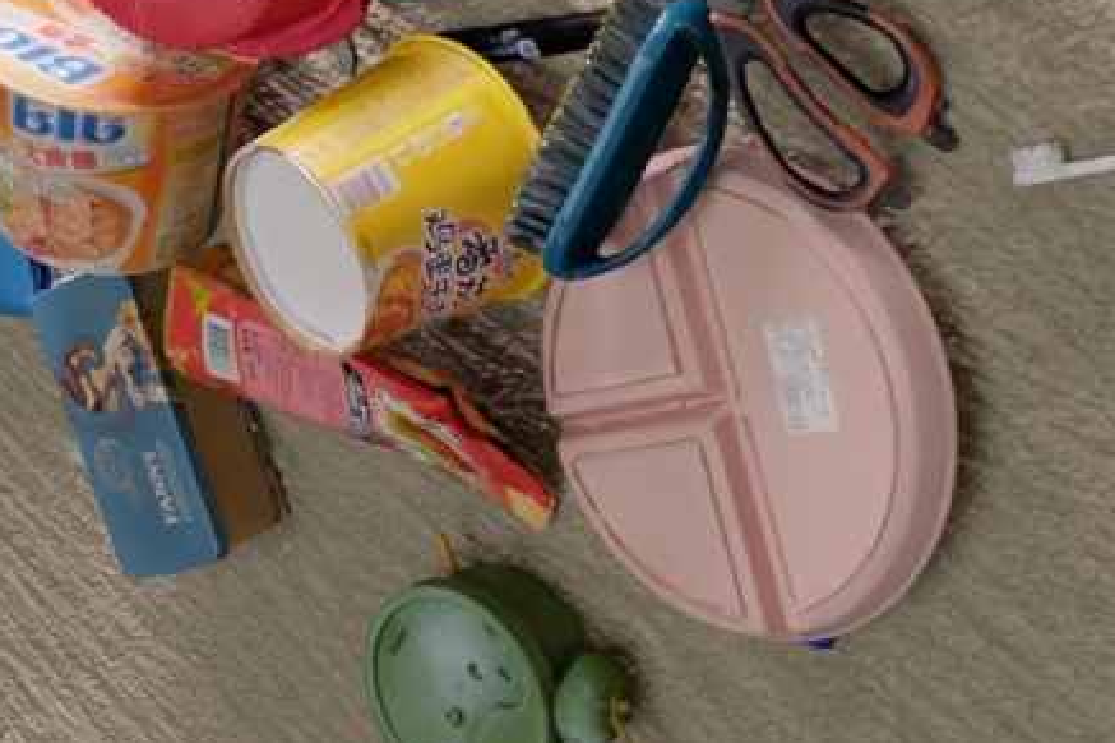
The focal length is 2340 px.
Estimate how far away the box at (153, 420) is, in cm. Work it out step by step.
Edge pixels: (102, 276), (207, 566)
Real span ≈ 16.8 cm
Apparent span = √((207 − 102)² + (566 − 276)²) = 308 px
Depth = focal length × real span / apparent span = 2340 × 16.8 / 308 = 127.6 cm
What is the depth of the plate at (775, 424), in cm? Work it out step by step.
Edge pixels: (750, 145), (750, 637)
Real span ≈ 22.2 cm
Apparent span = 637 − 145 = 492 px
Depth = focal length × real span / apparent span = 2340 × 22.2 / 492 = 105.6 cm
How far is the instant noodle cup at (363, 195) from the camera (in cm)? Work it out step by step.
Edge pixels: (391, 44), (389, 341)
Real span ≈ 13.9 cm
Apparent span = √((391 − 389)² + (341 − 44)²) = 297 px
Depth = focal length × real span / apparent span = 2340 × 13.9 / 297 = 109.5 cm
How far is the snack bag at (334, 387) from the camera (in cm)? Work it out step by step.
Edge pixels: (167, 291), (552, 512)
Real span ≈ 22.2 cm
Apparent span = √((552 − 167)² + (512 − 291)²) = 444 px
Depth = focal length × real span / apparent span = 2340 × 22.2 / 444 = 117.0 cm
